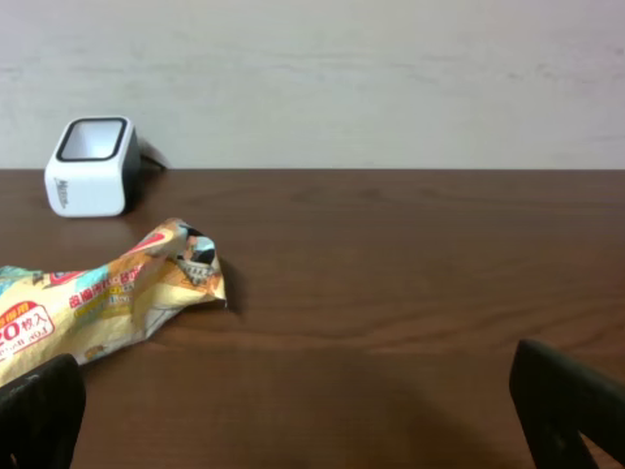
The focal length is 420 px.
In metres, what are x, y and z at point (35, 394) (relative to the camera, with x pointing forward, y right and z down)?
(0.075, -0.051, 0.030)

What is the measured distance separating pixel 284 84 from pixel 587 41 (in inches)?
15.34

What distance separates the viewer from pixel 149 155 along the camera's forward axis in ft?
1.988

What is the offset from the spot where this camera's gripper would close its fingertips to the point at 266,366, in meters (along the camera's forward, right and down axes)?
(0.213, -0.028, 0.062)

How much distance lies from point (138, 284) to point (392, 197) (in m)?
0.351

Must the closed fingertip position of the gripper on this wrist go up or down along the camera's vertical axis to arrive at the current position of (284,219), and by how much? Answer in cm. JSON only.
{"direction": "up", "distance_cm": 5.2}

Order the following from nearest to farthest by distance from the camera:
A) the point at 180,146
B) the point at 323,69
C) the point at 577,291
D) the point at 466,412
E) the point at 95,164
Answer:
the point at 466,412 < the point at 577,291 < the point at 95,164 < the point at 323,69 < the point at 180,146

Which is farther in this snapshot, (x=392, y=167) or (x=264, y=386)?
(x=392, y=167)

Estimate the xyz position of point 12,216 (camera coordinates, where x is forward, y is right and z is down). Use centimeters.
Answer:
(48.6, -36.4, -2.1)

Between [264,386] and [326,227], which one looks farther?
[326,227]

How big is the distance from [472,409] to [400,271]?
0.500 feet

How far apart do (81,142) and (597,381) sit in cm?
54.8

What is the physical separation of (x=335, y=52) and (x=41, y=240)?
41.9 cm

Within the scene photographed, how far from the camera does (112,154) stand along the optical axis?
47.4cm

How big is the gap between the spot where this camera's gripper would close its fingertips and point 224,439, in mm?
194

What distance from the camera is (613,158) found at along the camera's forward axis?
635mm

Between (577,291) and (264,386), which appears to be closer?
(264,386)

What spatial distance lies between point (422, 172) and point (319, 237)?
0.233m

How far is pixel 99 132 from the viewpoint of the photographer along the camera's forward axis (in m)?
0.504

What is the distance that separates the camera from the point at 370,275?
0.404 m

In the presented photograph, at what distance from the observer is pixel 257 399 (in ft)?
0.931

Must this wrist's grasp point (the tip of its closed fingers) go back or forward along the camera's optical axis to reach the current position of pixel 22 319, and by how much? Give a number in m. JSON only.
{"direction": "forward", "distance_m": 0.145}

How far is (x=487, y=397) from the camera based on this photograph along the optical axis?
290mm

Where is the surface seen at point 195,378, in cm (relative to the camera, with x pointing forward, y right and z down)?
(29.7, -8.3, 10.3)

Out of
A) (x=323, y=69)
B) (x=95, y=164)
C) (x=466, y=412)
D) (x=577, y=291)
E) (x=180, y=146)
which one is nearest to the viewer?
(x=466, y=412)

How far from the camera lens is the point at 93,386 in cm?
28.7

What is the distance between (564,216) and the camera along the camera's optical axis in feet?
1.673
